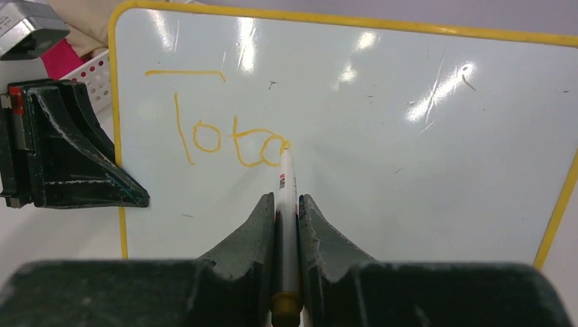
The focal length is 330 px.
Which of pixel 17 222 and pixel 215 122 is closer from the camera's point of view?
pixel 215 122

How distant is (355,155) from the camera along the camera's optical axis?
0.812ft

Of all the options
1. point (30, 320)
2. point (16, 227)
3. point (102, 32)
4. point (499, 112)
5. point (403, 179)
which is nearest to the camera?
point (30, 320)

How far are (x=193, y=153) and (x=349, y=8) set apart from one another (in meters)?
0.43

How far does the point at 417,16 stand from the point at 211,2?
17.01 inches

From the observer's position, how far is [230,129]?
10.27 inches

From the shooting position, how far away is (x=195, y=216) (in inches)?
11.38

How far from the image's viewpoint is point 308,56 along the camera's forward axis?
233 millimetres

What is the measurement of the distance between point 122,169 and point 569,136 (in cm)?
33.6

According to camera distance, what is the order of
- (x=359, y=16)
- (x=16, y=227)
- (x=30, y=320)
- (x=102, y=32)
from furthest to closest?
(x=359, y=16) > (x=102, y=32) > (x=16, y=227) > (x=30, y=320)

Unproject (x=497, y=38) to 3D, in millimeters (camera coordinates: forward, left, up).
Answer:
(200, -128, 77)

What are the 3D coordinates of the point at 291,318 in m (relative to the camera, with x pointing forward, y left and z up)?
(0.088, -0.001, -0.041)

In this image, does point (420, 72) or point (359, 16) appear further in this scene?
point (359, 16)

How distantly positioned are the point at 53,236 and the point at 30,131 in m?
0.20

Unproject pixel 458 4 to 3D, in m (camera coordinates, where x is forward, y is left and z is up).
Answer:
(0.473, -0.245, 0.230)

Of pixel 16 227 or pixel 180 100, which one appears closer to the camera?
pixel 180 100

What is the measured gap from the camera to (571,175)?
213 mm

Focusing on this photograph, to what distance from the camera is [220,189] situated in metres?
0.28

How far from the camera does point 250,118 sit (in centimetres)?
25.5

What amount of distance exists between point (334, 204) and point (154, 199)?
0.517 ft

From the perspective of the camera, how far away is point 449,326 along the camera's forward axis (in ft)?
0.10

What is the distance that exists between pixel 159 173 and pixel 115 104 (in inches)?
2.68

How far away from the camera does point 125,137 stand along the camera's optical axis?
28.1cm
